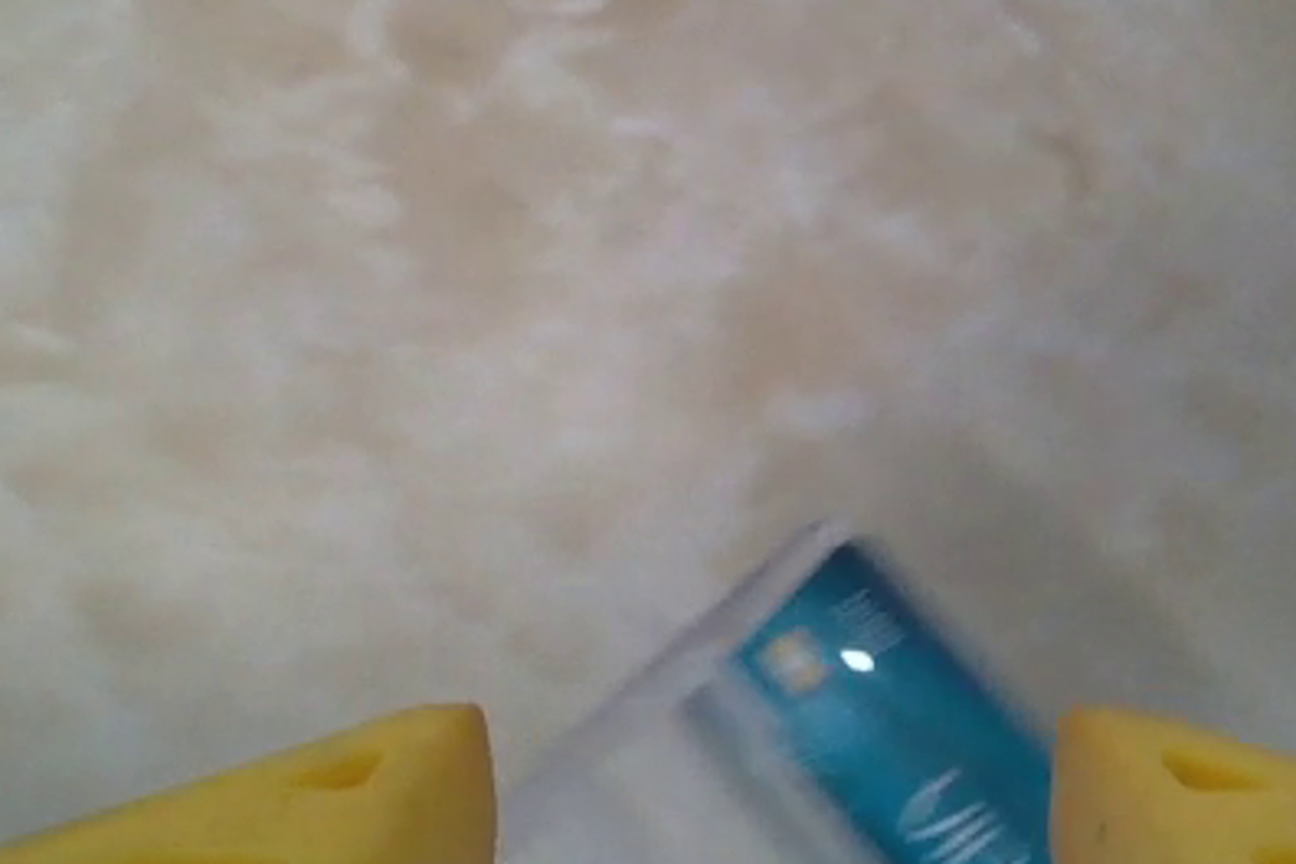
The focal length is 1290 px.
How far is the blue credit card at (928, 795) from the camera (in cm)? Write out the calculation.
Physical span ~ 3.7 cm
Edges: (872, 847), (1018, 716)
Apparent span = sqrt((1018 - 872)**2 + (847 - 716)**2) = 196 px
Depth = focal length * physical span / apparent span = 1290 * 3.7 / 196 = 24.4 cm
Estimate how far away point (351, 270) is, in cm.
33.8
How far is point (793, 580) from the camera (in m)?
0.253
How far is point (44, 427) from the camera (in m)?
0.314
